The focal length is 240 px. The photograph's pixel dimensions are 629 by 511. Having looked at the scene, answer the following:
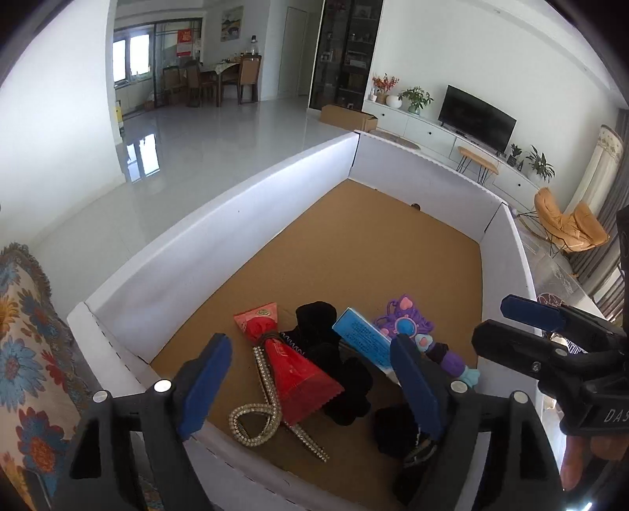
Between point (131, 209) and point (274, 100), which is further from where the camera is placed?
point (274, 100)

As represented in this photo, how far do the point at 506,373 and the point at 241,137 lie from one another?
2457 millimetres

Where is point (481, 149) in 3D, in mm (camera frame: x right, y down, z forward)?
(1857, -1334, 1862)

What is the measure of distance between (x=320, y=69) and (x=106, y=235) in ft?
10.288

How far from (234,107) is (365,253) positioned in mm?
3801

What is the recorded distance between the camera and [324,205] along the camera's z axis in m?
0.338

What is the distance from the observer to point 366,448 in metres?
0.144

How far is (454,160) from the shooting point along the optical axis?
214.0 centimetres

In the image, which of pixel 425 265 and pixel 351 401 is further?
pixel 425 265

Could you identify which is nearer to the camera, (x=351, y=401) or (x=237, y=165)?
(x=351, y=401)

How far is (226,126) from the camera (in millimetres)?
2222

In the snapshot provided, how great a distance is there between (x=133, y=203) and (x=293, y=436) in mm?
1658

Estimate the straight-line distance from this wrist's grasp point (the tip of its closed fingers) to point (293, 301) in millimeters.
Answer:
97

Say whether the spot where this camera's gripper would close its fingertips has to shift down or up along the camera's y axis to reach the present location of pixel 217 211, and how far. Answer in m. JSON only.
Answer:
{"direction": "up", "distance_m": 0.083}

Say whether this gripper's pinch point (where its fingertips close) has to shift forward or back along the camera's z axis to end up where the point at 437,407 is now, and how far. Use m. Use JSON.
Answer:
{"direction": "back", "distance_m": 0.072}

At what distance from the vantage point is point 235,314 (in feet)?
0.680

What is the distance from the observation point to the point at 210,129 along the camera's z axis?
7.031ft

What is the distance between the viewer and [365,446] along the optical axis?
0.476 feet

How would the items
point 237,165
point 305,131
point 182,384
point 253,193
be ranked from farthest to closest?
point 305,131
point 237,165
point 253,193
point 182,384

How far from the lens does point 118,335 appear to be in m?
0.126

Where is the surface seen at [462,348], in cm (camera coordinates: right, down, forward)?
(16.2, 7.9, 21.0)

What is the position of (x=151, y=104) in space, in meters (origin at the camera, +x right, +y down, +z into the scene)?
(-2.881, -3.093, 2.935)

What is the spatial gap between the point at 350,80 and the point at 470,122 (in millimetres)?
1553

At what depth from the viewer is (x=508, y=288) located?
19.8 cm

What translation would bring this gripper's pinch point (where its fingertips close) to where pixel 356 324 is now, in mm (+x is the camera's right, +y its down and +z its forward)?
(34, 1, 38)

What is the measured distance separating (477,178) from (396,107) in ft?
4.064

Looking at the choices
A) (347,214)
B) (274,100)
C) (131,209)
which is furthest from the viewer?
(274,100)
